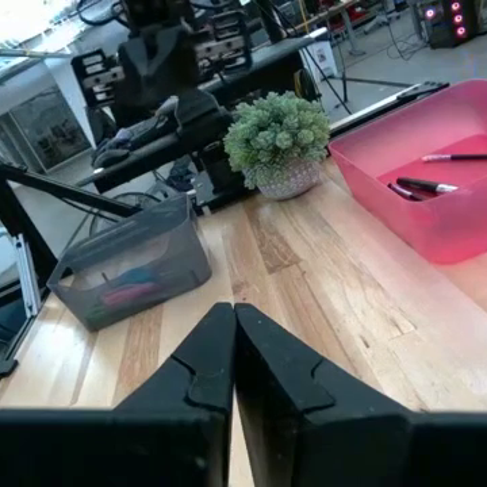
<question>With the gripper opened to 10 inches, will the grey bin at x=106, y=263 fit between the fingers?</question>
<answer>yes</answer>
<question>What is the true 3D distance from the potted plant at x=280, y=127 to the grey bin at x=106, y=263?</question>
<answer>roughly 31.7 centimetres</answer>
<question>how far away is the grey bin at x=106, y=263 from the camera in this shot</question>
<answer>66.5 centimetres or so.</answer>
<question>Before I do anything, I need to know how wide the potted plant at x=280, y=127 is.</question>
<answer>I'd put it at 13.1 centimetres.</answer>
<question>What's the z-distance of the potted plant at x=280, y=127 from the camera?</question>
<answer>Depth: 57.2 centimetres.</answer>
